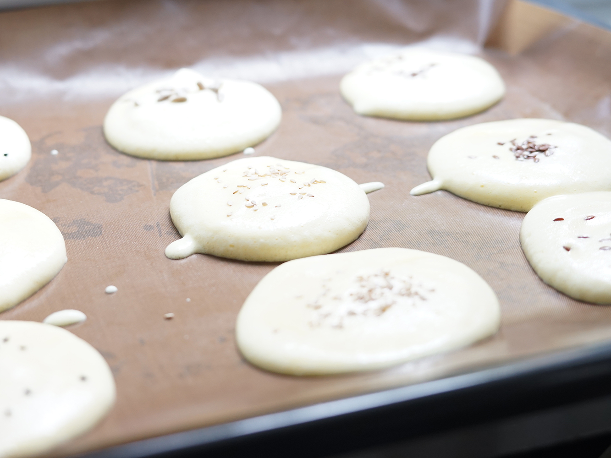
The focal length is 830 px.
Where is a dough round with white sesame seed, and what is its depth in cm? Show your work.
Position in the image: (362, 310)
Edge pixels: (236, 325), (494, 296)
Apparent size = √((494 − 236)² + (325 − 296)²) = 260 px
Actual size ≈ 9.3 cm
Depth = focal length × actual size ÷ apparent size = 830 × 9.3 ÷ 260 = 29.7 cm
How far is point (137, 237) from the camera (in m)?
0.362
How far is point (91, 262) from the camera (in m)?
0.348
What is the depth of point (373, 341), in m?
0.282
